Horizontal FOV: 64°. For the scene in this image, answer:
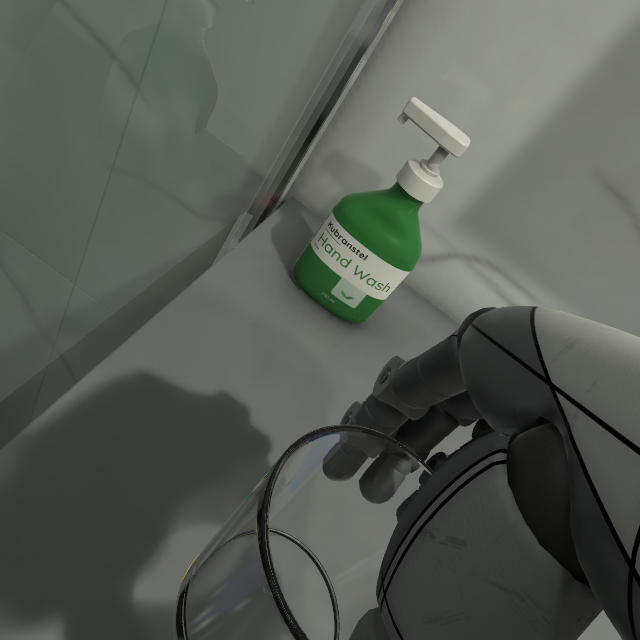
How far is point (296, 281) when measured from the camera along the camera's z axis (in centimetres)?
42.0

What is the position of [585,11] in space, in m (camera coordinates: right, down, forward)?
(0.187, -0.218, 0.364)

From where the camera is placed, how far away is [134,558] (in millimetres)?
233

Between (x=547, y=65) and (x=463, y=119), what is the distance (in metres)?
0.070

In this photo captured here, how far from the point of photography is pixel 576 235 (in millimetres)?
444

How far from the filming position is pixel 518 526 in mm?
76

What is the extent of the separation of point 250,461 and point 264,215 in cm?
28.4

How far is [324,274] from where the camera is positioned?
40.2 centimetres

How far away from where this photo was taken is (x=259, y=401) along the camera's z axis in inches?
12.89

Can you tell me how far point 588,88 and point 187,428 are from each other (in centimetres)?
37.5

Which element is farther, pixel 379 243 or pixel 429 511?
pixel 379 243

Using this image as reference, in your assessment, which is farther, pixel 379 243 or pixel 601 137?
pixel 601 137

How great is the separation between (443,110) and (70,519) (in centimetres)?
39.2

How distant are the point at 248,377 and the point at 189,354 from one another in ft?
0.133

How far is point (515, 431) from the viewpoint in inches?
3.56

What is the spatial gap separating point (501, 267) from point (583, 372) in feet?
1.384

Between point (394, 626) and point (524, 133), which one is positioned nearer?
point (394, 626)

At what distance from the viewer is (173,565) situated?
240 millimetres

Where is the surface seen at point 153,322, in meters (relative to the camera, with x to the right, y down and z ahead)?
(-0.104, 0.002, 0.323)

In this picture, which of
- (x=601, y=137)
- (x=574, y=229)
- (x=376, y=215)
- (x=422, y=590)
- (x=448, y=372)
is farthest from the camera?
(x=574, y=229)

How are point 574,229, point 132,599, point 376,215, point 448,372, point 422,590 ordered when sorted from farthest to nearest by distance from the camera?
point 574,229 > point 376,215 > point 132,599 > point 448,372 > point 422,590

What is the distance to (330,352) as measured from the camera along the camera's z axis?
0.393 m

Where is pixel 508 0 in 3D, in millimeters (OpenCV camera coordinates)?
(137, -233, 375)
